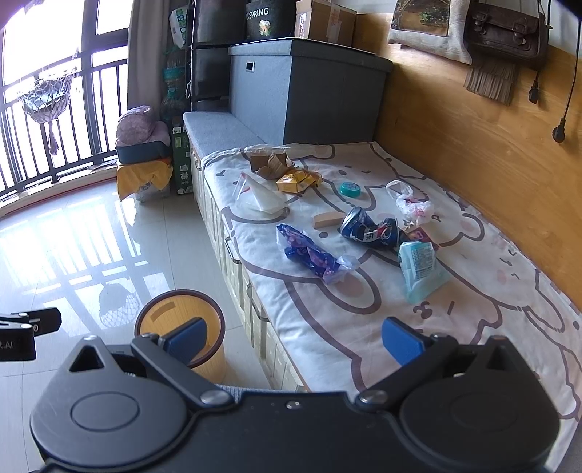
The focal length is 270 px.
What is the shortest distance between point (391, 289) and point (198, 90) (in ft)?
4.37

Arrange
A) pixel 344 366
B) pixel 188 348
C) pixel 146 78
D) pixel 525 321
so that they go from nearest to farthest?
pixel 188 348, pixel 344 366, pixel 525 321, pixel 146 78

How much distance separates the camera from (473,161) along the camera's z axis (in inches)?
23.36

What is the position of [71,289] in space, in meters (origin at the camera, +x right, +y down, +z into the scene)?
(-1.055, 0.172, 0.922)

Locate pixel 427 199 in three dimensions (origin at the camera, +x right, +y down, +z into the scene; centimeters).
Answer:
(35.0, -14.2, 66.5)

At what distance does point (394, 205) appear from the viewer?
2.028 feet

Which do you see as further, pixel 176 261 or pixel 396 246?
pixel 176 261

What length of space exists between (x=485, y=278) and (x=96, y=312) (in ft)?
4.25

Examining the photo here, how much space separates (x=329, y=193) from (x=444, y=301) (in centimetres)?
35.4

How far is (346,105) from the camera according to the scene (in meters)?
0.76

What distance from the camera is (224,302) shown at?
3.328 feet

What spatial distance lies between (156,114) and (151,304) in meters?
1.43

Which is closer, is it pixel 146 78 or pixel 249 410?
pixel 249 410

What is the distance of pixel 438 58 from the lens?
55.7cm

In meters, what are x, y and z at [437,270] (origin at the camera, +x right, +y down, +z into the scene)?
(0.239, 0.031, 0.421)

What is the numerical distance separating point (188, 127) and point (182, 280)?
25.68 inches

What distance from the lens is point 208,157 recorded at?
67.7 cm

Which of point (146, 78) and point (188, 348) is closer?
point (188, 348)

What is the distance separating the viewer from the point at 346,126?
80.8 cm

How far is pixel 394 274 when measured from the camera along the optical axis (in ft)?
1.42

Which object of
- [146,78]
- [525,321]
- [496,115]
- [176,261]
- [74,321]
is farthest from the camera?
[146,78]

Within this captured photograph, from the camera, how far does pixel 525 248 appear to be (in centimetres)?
50.7

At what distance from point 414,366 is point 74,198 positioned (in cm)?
225.6
